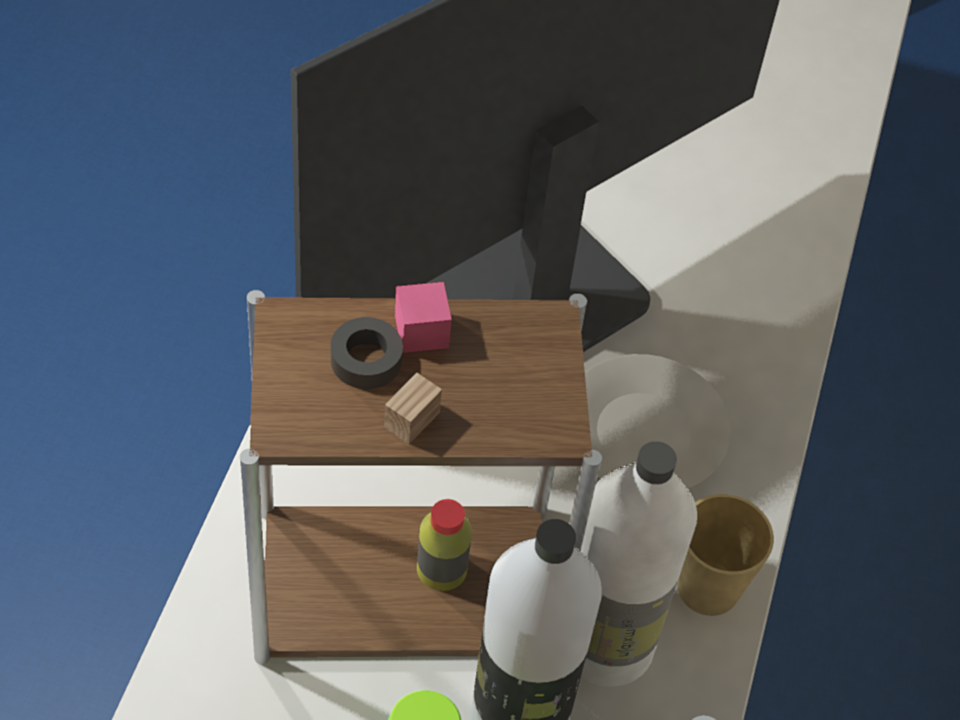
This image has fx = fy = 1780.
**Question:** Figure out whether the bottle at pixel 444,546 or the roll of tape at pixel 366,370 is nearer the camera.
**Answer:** The roll of tape.

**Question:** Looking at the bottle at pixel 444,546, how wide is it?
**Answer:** Maybe 0.04 metres.

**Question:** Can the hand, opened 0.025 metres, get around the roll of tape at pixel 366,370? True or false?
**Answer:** False

